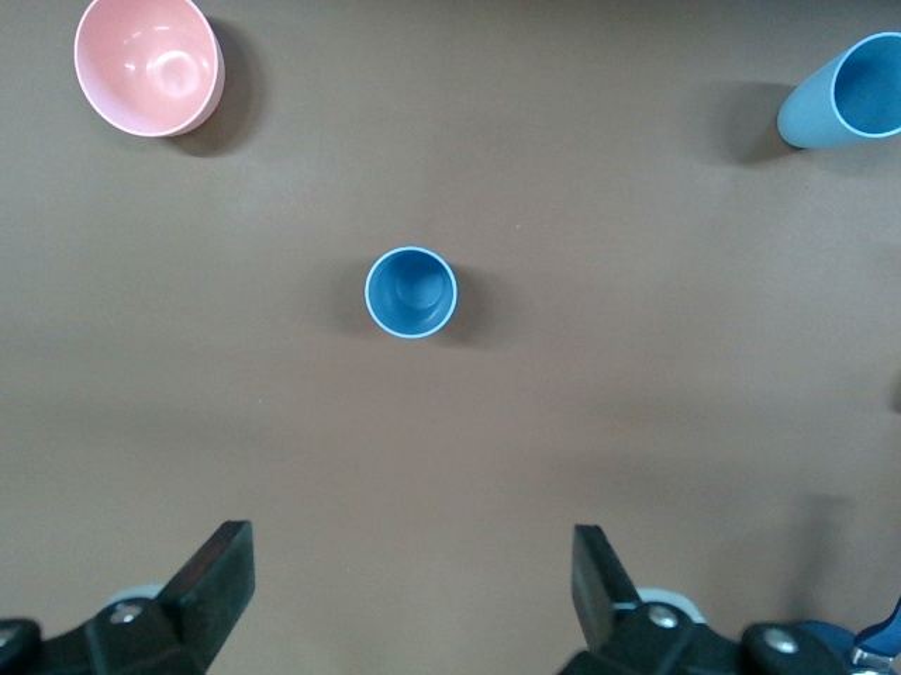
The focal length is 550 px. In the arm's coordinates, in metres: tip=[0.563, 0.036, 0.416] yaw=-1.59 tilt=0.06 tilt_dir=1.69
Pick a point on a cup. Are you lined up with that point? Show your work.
Cup: at (411, 284)
Spot straight below the gripper: (463, 346)
Error right in the picture ≈ -0.053 m
Error up in the picture ≈ 0.066 m
Picture right, in the arm's axes = (cos(yaw), sin(yaw)) = (cos(-1.59), sin(-1.59)) = (-0.019, -1.000)
Picture up, in the arm's axes = (-sin(yaw), cos(yaw)) = (1.000, -0.019)
Move = error right × picture right + error up × picture up = -0.053 × (-0.019, -1.000) + 0.066 × (1.000, -0.019) = (0.067, 0.052) m
New position = tip + move = (0.563, 0.036) + (0.067, 0.052) = (0.630, 0.088) m
Distance to move = √(0.067² + 0.052²) = 0.085 m
Lined up (within 0.02 m)? 0.085 ≥ 0.02, so no
